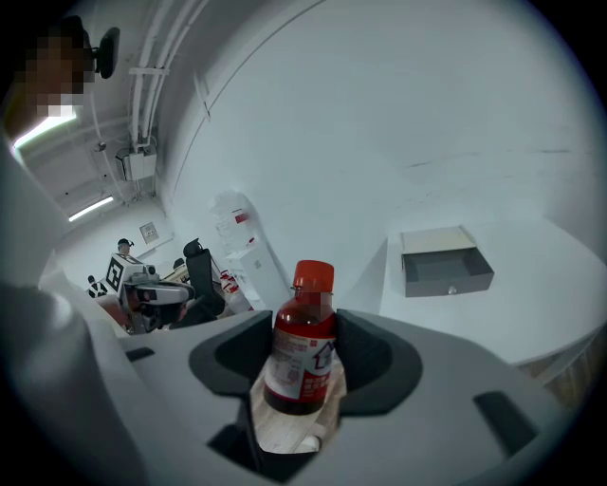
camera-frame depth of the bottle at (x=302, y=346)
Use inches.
Roughly 3.0 in from the viewpoint.

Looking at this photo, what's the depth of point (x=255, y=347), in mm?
Roughly 71 mm.

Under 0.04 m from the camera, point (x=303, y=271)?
no

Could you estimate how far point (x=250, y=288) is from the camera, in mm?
1015 mm or so.

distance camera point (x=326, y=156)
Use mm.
Close to 630 mm.

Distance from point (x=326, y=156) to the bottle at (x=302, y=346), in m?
approx 0.738 m

